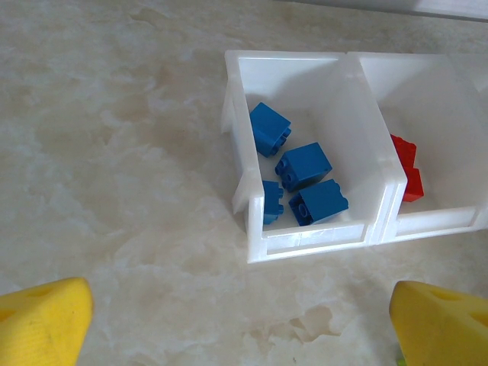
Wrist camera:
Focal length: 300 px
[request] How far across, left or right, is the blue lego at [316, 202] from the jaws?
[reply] right: 6.8 centimeters
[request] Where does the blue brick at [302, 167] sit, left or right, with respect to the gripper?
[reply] right
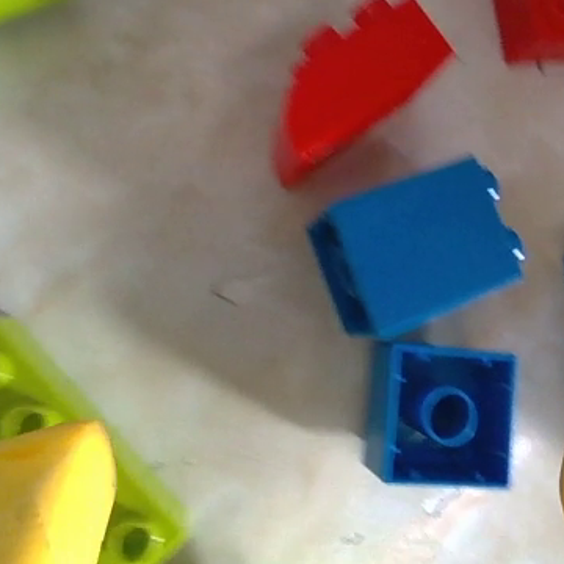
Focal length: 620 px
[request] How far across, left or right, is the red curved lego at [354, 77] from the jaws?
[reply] right: 0.4 centimeters
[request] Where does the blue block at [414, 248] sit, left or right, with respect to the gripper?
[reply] right
